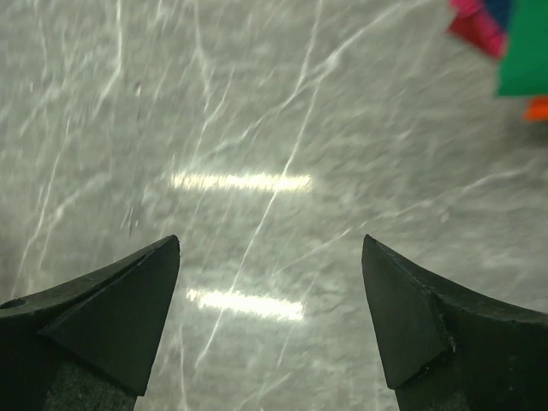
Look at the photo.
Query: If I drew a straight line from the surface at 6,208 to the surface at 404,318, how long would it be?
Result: 0.546m
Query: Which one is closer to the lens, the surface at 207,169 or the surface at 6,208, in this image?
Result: the surface at 207,169
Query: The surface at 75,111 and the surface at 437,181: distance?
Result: 0.434m
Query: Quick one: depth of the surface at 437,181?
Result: 0.303m
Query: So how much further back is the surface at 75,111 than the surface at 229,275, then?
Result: 0.072m
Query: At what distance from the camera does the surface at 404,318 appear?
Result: 0.097m
